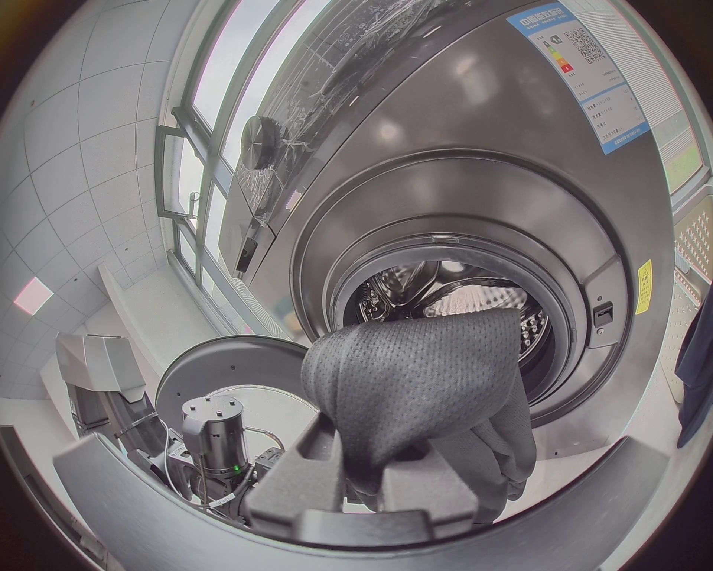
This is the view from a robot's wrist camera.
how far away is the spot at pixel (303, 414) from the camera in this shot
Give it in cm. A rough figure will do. 30cm
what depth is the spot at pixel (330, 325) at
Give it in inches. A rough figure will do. 12in
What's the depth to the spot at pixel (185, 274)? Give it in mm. 2985mm
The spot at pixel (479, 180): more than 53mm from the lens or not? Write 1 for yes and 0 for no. 1
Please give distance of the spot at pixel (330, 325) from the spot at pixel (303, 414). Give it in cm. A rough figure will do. 17cm
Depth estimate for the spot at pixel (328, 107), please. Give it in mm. 121mm
